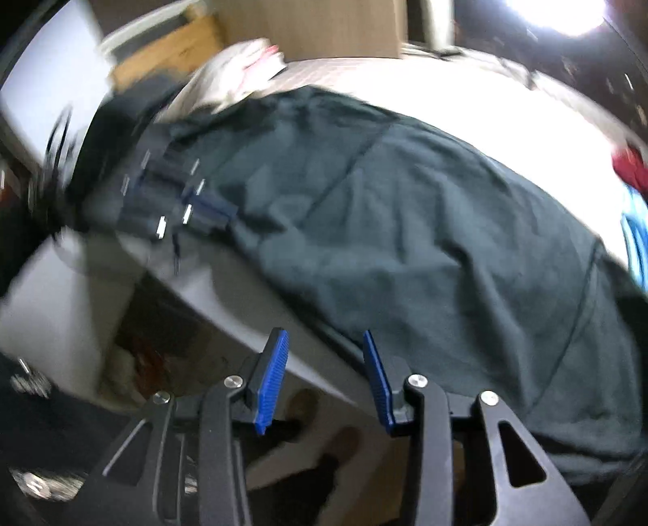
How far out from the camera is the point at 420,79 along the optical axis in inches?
13.20

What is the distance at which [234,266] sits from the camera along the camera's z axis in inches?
8.76

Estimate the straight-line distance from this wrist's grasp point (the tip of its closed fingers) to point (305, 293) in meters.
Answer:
0.05

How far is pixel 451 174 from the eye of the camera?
7.34 inches

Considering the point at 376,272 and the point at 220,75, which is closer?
the point at 376,272

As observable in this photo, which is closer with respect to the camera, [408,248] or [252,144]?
[408,248]

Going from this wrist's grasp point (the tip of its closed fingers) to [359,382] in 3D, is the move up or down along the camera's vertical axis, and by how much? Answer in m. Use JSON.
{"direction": "down", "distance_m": 0.041}

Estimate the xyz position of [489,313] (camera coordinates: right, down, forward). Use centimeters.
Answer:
(10.5, 2.8, 13.2)

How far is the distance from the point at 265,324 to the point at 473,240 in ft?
0.56

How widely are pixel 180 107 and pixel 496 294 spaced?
0.55 meters

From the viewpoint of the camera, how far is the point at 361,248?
0.18m

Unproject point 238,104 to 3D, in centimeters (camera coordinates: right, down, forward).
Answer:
(-12.8, -24.6, 29.4)

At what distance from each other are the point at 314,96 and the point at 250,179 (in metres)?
0.16

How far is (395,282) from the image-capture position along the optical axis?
0.523ft

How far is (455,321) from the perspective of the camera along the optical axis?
0.14 metres

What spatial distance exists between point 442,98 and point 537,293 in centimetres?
34.0

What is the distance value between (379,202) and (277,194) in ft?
0.31

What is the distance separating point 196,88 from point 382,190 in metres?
0.41

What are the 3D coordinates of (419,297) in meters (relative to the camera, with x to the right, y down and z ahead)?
(0.061, 0.018, 0.153)

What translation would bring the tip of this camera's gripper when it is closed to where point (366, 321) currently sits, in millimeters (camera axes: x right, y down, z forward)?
(26, -3, 30)

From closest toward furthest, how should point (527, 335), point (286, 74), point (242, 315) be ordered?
point (527, 335), point (242, 315), point (286, 74)

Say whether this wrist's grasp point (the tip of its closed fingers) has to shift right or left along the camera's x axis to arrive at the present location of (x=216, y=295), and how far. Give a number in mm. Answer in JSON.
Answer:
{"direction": "left", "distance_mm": 100}

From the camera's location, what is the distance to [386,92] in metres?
0.32

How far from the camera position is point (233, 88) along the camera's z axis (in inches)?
13.28

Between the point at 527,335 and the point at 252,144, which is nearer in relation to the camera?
the point at 527,335

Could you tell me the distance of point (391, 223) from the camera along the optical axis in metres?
0.18

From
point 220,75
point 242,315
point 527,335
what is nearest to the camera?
point 527,335
